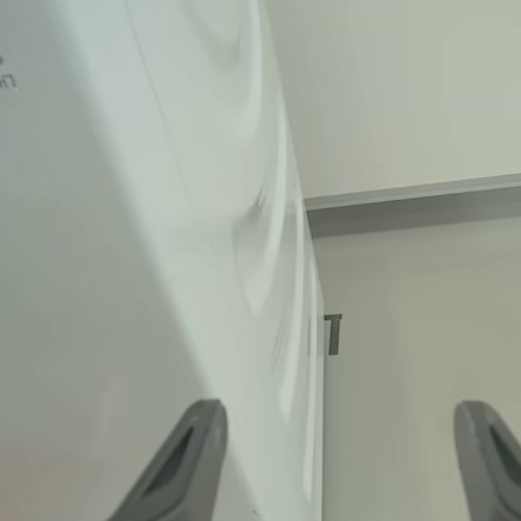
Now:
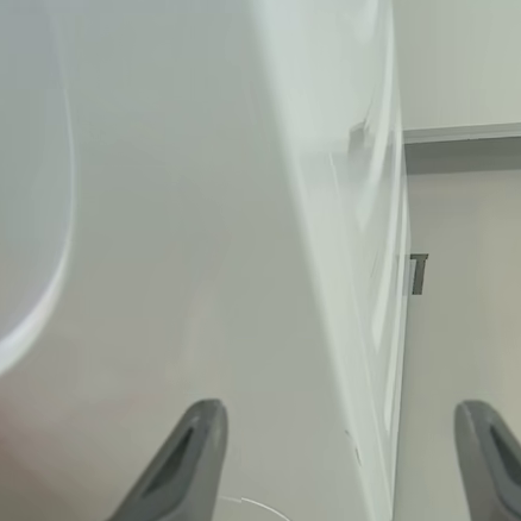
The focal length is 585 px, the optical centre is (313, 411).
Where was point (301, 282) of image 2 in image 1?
[189, 381]
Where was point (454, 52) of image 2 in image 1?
[348, 127]
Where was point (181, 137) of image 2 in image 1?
[53, 262]
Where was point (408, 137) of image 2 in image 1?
[310, 204]
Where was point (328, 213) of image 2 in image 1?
[213, 312]
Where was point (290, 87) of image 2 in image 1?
[155, 211]
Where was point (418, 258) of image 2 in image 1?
[332, 319]
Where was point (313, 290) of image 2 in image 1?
[201, 387]
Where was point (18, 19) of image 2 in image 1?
out of view
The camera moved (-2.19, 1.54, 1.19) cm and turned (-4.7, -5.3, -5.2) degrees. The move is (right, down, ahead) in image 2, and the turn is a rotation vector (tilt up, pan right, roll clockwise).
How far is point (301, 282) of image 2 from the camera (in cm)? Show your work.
In image 1: (189, 381)
Lens distortion: small
Without the rotation = (189, 381) rotated by (4.7, 5.3, 5.2) degrees = (249, 325)
Parallax in x = 249 − 301 = -52 px
Pixels from centre = 249 − 313 = -64 px
Depth = (focal length × move right − pixels from centre × move ahead) / parallax = (585 × (-2.19) − (-64) × 1.19) / (-52) = (-1281.15 − (-76.16)) / (-52) = -1204.99 / (-52) = 23.2 cm
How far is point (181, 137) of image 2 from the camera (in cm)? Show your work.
In image 1: (53, 262)
Lens distortion: small
Without the rotation = (53, 262) rotated by (4.7, 5.3, 5.2) degrees = (126, 195)
Parallax in y = 195 − 137 = 58 px
Pixels from centre = 195 − 411 = -216 px
Depth = (focal length × move down − pixels from centre × move ahead) / parallax = (585 × 1.54 − (-216) × 1.19) / 58 = (900.9 − (-257.04)) / 58 = 1157.94 / 58 = 20.0 cm
